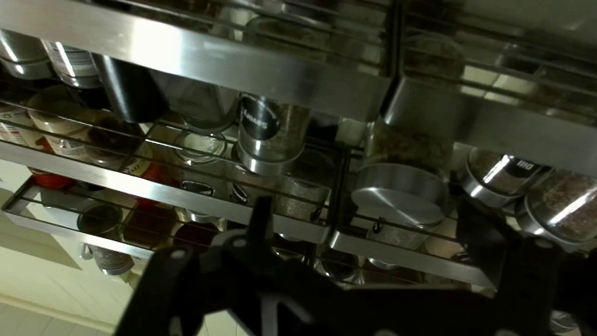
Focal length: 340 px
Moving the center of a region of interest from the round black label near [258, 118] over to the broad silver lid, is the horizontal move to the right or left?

right

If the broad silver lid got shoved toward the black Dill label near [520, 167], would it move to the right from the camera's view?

yes

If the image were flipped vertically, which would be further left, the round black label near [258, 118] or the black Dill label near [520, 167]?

the round black label

